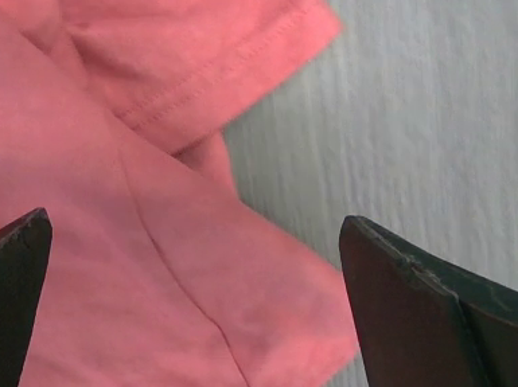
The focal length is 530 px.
how much distance between gripper fingers and the cloth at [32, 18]
In meters, please.
Answer:
0.083 metres
